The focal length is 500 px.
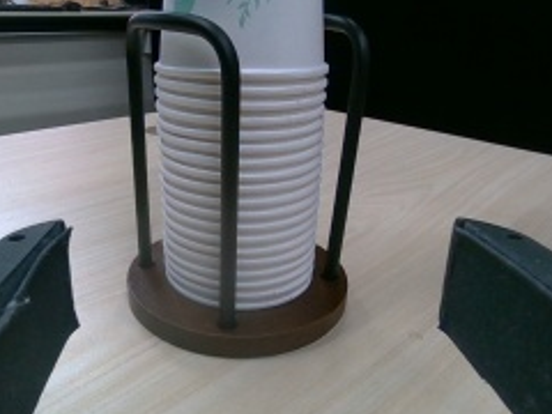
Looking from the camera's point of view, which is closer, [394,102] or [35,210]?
[35,210]

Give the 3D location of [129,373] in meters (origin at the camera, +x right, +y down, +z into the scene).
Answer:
(-0.057, 0.065, 0.188)

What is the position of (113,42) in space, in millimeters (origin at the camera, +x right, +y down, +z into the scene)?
(-573, -580, 1707)

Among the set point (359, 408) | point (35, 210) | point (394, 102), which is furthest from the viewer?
point (394, 102)

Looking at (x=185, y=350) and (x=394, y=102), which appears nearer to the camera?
(x=185, y=350)

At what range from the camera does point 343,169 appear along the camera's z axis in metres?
0.23

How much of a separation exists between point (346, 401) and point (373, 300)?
7.6cm

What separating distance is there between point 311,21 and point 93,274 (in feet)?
0.53

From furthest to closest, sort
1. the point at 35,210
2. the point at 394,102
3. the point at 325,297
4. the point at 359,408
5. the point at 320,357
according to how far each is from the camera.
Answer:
the point at 394,102
the point at 35,210
the point at 325,297
the point at 320,357
the point at 359,408

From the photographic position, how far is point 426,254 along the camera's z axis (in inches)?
12.26

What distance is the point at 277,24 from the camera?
0.589 feet

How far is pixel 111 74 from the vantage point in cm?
173.0

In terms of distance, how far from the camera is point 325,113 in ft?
2.22

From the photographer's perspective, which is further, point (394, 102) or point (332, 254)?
point (394, 102)

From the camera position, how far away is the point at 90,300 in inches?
9.07

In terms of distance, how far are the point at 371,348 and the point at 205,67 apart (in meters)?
0.14

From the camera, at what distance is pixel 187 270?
217mm

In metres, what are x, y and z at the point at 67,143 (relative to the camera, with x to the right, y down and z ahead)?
(-0.206, -0.063, 0.472)

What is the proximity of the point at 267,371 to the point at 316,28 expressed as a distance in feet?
0.44

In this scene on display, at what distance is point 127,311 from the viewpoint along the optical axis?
0.737ft

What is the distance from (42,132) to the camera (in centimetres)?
50.8

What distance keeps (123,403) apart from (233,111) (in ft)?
0.36

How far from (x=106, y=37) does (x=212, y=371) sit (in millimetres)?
1718
